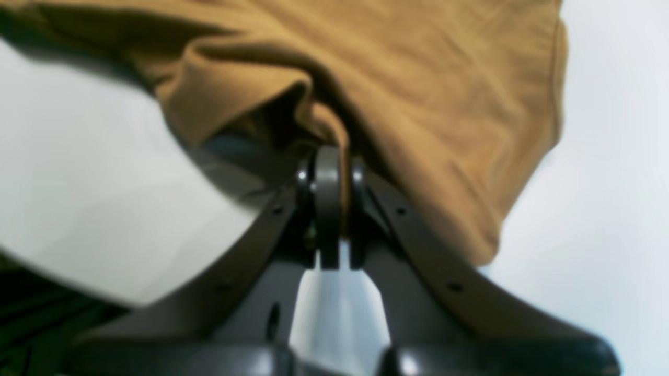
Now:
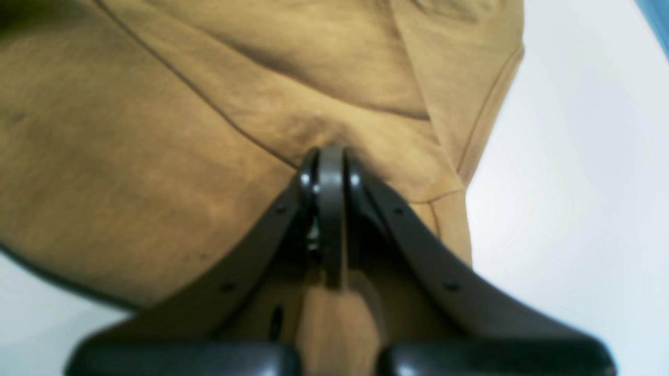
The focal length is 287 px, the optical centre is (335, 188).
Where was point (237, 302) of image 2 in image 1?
on the gripper
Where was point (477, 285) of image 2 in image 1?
on the gripper
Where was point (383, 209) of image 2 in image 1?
on the gripper
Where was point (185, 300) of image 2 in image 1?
on the gripper
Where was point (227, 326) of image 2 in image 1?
on the gripper
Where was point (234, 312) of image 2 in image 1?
on the gripper
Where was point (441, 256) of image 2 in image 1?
on the gripper
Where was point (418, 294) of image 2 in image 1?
on the gripper
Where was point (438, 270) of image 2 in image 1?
on the gripper
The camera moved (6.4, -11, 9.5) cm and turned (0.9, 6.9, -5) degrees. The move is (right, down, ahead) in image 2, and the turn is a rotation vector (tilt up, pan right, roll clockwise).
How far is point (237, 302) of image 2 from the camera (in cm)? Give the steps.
Same point in image 1: it moves with the camera, so can't triangulate
Depth ≈ 5.3 cm
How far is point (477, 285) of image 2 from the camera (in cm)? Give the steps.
Same point in image 1: it moves with the camera, so can't triangulate
Depth ≈ 5.7 cm
